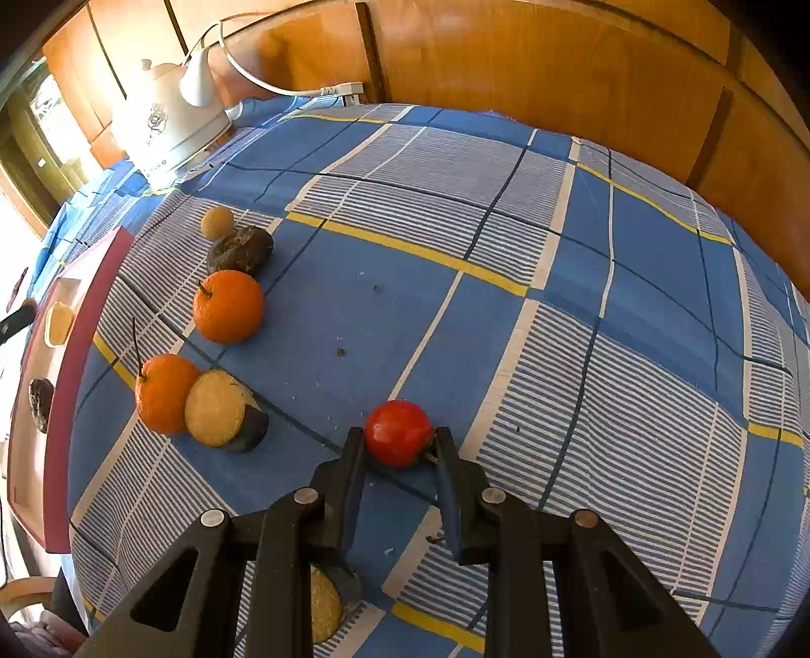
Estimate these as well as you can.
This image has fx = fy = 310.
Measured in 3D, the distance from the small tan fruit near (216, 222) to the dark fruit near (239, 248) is 5.9 cm.
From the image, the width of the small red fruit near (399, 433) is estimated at 2.4 cm.
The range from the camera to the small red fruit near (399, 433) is 10.6 cm.
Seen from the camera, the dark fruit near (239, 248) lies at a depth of 15.3 cm.
